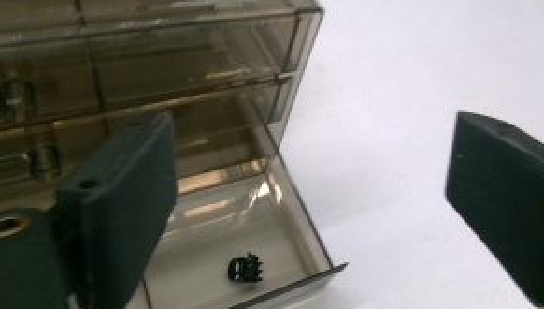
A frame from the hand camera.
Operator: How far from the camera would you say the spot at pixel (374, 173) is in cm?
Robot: Roughly 23.9 cm from the viewpoint.
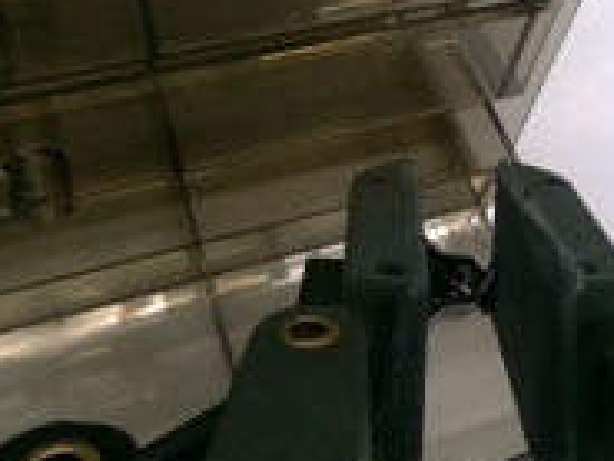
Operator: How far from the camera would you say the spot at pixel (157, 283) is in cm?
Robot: Roughly 17.7 cm from the viewpoint.
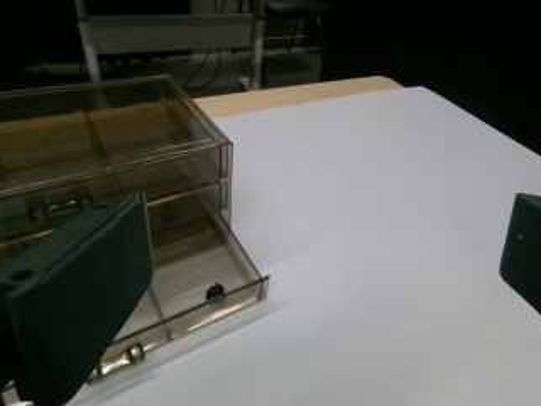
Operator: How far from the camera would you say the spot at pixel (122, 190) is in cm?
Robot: Roughly 25.4 cm from the viewpoint.
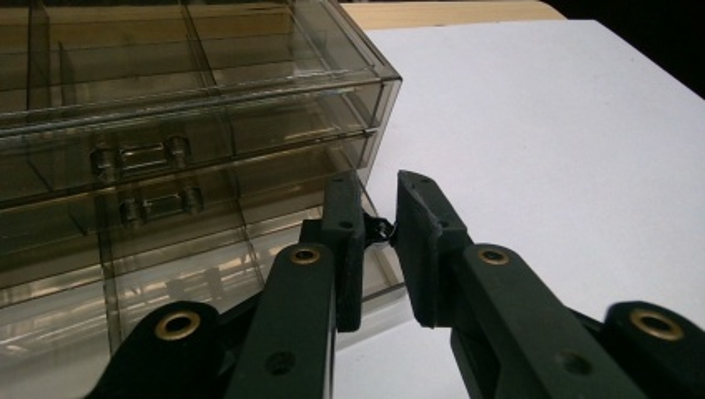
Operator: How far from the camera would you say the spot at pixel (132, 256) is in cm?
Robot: Roughly 20.0 cm from the viewpoint.
